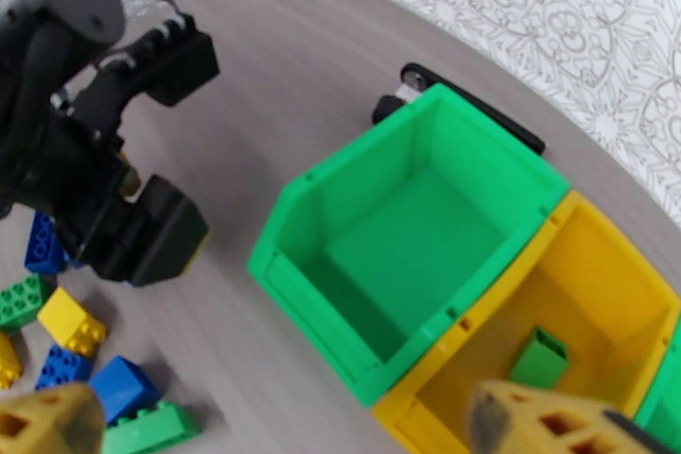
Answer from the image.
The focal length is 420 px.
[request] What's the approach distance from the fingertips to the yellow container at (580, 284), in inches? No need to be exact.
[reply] 5 inches in the pointing direction.
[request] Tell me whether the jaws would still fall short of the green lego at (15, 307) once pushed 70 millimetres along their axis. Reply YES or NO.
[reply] YES.
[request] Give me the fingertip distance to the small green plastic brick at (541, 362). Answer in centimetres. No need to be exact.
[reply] I'd put it at 20 centimetres.
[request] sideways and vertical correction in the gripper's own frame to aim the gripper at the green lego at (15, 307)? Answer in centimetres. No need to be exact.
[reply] The gripper should go 23 centimetres to the left and 12 centimetres down.
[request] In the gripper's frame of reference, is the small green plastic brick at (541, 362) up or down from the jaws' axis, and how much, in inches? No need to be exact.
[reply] Shift 4 inches down.
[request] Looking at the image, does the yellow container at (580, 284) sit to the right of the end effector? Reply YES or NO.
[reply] YES.
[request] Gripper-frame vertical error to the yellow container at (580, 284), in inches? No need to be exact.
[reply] Shift 3 inches down.
